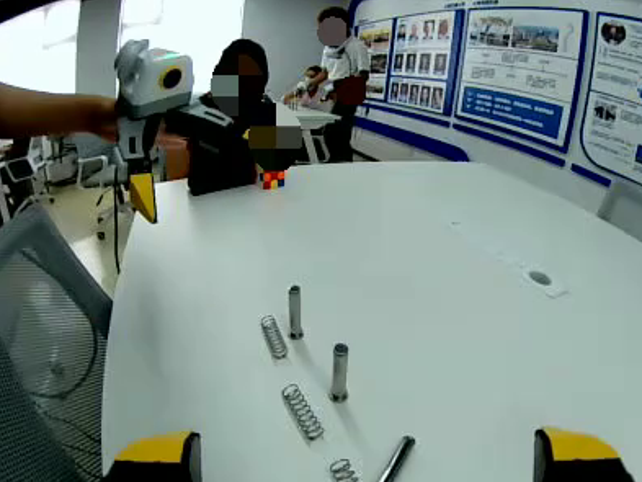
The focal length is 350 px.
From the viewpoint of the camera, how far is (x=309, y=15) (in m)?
4.20

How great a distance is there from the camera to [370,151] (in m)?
4.29

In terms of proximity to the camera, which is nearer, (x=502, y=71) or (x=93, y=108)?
(x=93, y=108)

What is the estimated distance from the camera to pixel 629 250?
59.0cm

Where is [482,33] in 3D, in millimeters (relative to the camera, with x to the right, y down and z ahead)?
(1255, -1776, 2266)

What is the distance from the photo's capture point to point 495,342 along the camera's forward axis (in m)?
0.33

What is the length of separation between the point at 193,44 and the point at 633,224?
4936 millimetres

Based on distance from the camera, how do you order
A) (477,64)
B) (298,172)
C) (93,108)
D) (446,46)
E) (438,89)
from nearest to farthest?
(93,108)
(298,172)
(477,64)
(446,46)
(438,89)

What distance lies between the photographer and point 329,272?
18.14 inches

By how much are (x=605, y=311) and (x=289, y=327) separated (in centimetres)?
45.4

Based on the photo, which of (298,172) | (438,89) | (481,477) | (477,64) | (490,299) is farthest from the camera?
(438,89)

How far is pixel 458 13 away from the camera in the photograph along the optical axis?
2457 millimetres

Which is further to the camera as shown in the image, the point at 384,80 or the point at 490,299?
the point at 384,80

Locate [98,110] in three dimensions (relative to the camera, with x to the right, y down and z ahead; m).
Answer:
(-0.256, -0.152, 0.313)

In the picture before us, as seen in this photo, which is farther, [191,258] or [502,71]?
[502,71]

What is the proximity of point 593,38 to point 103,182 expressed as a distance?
341.1 centimetres

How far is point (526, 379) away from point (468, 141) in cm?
284.5

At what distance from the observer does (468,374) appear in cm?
29.1

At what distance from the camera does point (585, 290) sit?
1.412 ft

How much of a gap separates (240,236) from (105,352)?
28.5cm

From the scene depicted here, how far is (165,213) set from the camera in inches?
25.47

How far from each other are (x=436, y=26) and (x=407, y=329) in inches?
133.32

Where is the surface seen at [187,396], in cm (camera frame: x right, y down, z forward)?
(-12.2, 13.2, 26.6)
